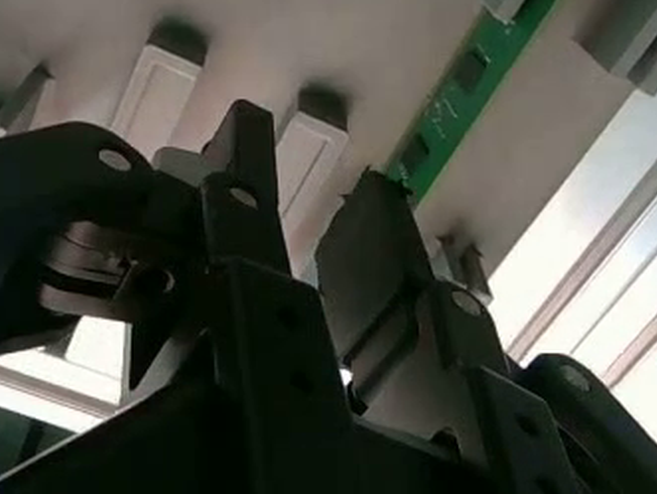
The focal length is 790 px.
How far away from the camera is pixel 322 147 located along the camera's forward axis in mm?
235

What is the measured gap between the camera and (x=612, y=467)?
0.114 m

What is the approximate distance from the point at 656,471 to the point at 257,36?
0.522 ft

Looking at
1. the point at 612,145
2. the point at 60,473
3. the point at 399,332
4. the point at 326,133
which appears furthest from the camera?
the point at 612,145

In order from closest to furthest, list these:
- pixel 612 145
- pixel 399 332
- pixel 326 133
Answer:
pixel 399 332
pixel 326 133
pixel 612 145

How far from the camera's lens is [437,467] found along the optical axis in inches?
3.69

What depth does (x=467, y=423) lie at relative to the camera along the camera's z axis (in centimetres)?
9.9

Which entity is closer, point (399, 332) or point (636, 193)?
point (399, 332)

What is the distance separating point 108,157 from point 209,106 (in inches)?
5.09

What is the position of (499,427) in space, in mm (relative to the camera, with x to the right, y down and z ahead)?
(20, 21, 95)

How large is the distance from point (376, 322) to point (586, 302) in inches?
7.20

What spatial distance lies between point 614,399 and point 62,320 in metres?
0.085

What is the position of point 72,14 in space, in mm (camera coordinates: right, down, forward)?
(-74, -67, 219)

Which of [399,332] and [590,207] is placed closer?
[399,332]

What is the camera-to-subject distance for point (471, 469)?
93 millimetres

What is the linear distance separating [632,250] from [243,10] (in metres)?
0.158

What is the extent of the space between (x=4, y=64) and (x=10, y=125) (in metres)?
0.037

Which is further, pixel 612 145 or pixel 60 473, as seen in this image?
pixel 612 145

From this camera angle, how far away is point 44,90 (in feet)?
0.753

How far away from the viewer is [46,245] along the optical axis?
100mm

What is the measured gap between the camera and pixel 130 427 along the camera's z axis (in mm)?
77

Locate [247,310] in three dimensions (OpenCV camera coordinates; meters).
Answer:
(-0.009, 0.007, 0.090)

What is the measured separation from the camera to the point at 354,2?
0.728 ft
